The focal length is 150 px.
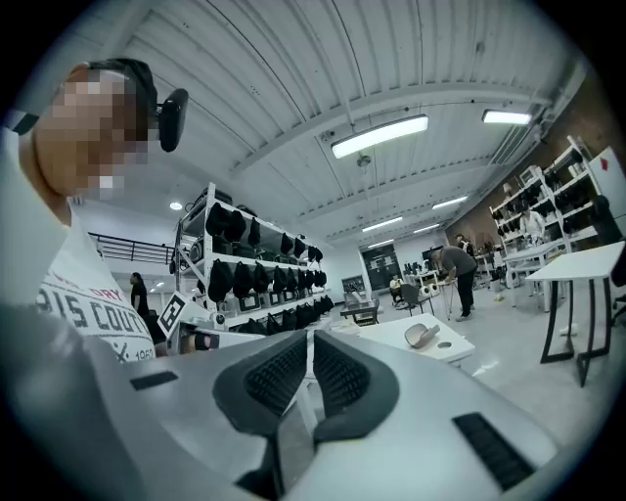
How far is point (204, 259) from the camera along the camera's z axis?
0.751 metres

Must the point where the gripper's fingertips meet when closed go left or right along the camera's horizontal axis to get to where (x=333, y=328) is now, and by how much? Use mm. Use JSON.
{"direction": "right", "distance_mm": 139}

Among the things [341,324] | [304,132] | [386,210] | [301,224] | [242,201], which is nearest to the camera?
[341,324]

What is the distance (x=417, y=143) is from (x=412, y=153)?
0.729 ft

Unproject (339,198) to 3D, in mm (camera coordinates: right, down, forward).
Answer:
(578, -1224, 3070)

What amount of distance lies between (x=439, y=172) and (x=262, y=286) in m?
3.838

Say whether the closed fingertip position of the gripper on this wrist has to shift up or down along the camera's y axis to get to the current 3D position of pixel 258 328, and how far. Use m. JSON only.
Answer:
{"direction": "down", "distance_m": 0.432}

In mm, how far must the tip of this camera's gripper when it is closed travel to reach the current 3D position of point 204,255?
905

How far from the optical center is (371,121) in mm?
1411

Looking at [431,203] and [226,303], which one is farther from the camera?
[431,203]

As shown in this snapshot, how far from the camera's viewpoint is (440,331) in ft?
1.781

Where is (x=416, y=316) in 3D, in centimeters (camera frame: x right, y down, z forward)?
(72.6, 43.9, 87.4)

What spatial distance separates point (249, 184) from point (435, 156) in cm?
341.0

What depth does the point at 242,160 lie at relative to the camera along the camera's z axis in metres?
1.665

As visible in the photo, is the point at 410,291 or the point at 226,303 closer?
the point at 226,303

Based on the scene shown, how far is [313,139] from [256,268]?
1.712 m

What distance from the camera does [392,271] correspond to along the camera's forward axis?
455.9 cm

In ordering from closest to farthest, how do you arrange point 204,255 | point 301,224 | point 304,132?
point 204,255 < point 304,132 < point 301,224

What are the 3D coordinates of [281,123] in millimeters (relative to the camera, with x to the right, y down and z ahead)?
(-358, -1456, 1310)

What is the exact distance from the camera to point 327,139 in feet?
5.340

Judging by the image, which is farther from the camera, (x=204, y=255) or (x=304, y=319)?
(x=304, y=319)

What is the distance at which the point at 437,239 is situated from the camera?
407.6 cm

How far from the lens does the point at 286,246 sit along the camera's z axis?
1.594m

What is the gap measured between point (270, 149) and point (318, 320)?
244.8cm

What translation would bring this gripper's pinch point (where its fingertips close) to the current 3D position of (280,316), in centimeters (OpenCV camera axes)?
(-31.3, 54.9, 124.2)

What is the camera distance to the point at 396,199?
3450mm

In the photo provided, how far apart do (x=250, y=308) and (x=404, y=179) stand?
3.487m
